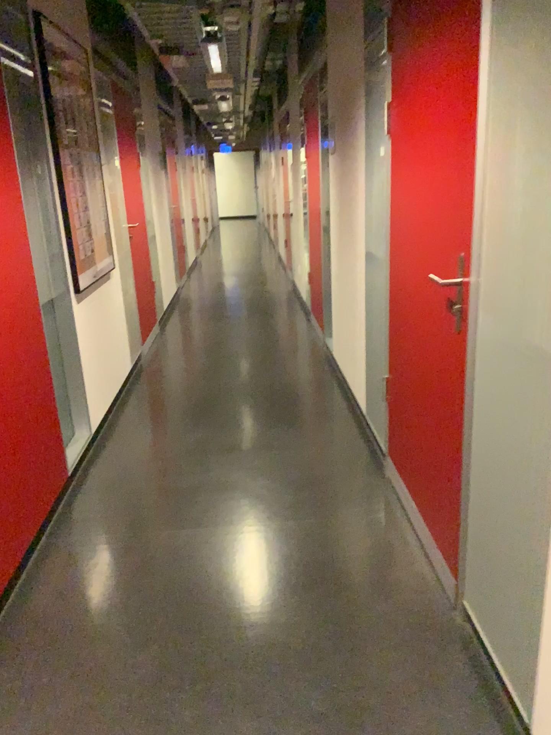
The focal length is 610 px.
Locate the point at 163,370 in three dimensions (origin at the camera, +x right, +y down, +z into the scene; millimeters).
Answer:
(-854, 84, 4695)

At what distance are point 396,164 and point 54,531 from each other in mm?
2031

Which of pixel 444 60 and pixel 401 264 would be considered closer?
pixel 444 60

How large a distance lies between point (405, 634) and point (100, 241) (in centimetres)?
291

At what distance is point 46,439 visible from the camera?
2.49 meters

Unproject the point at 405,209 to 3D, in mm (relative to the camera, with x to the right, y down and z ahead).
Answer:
(478, -550, 2234)

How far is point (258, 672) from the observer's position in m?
1.76

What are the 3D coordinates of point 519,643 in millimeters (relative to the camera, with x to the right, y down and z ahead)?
(575, 665, 1428)

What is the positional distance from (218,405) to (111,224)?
1.43m

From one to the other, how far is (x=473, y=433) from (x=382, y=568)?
773mm

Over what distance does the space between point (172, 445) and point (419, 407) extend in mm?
1576

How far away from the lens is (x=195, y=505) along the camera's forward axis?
269 cm

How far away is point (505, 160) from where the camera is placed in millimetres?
1356

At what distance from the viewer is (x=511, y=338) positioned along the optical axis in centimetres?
142

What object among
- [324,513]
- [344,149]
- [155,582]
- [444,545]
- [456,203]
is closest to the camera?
[456,203]

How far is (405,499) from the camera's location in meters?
2.45

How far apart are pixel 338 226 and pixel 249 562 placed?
248cm

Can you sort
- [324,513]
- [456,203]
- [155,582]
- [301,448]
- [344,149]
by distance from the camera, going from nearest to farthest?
[456,203], [155,582], [324,513], [301,448], [344,149]

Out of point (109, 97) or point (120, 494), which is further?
point (109, 97)

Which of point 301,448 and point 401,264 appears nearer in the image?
point 401,264

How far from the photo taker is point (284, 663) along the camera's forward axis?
5.88 ft

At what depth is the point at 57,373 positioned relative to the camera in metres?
2.98

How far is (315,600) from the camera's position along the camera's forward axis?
6.74 ft
